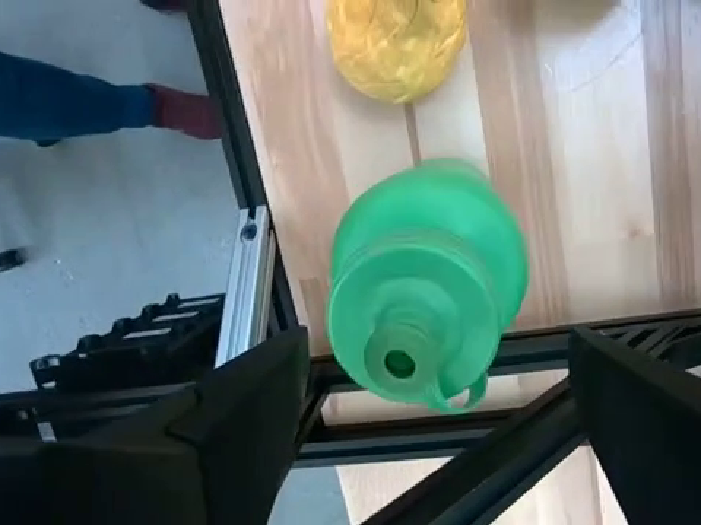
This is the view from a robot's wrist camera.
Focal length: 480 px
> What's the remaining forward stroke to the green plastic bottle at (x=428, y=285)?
1.4 cm.
